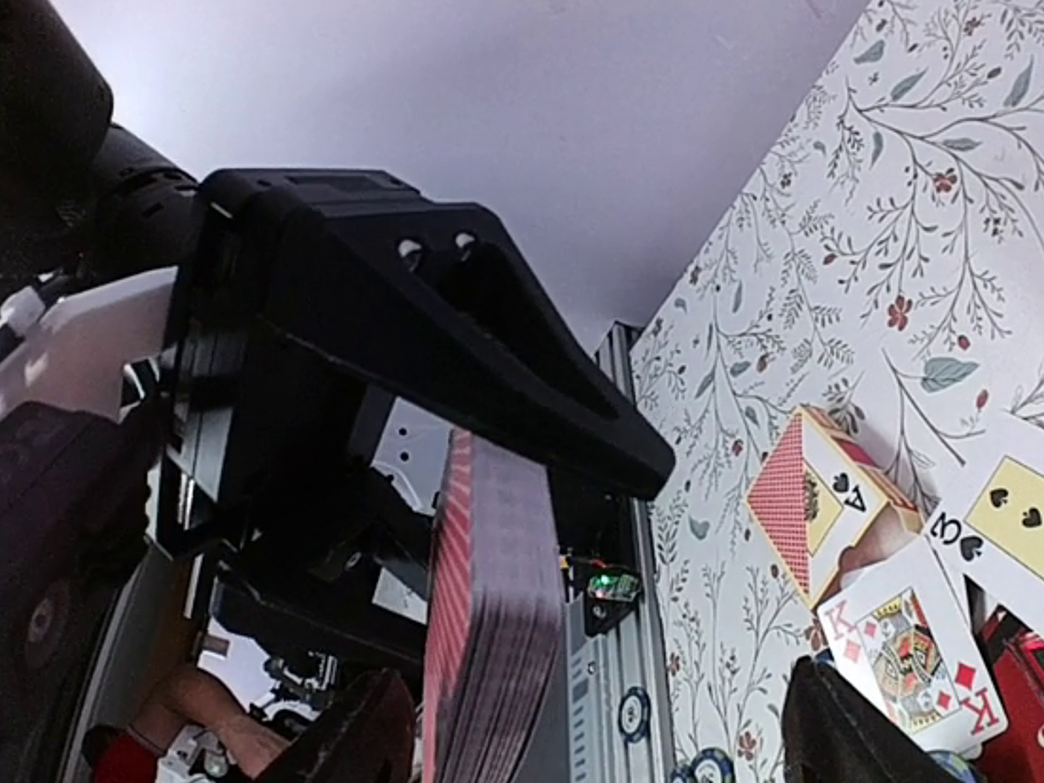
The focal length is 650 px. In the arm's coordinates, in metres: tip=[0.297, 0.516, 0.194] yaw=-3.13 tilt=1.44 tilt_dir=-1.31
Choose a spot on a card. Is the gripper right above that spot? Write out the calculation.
Card: pixel (1043, 522)
Spot straight below the gripper: (594, 702)
Gap right in the picture: about 0.018 m
Gap up in the picture: about 0.068 m
Picture right, in the arm's axes = (cos(yaw), sin(yaw)) = (cos(-3.13), sin(-3.13)) = (-1.000, -0.012)
Picture up, in the arm's axes = (-sin(yaw), cos(yaw)) = (0.012, -1.000)
Move = gap right * picture right + gap up * picture up = 0.018 * (-1.000, -0.012) + 0.068 * (0.012, -1.000) = (-0.017, -0.068) m
Goal = tip + move = (0.297, 0.516) + (-0.017, -0.068) = (0.280, 0.448) m
Distance to move = sqrt((-0.017)^2 + (-0.068)^2) = 0.070 m
Lined up (within 0.02 m)? 0.070 >= 0.02, so no
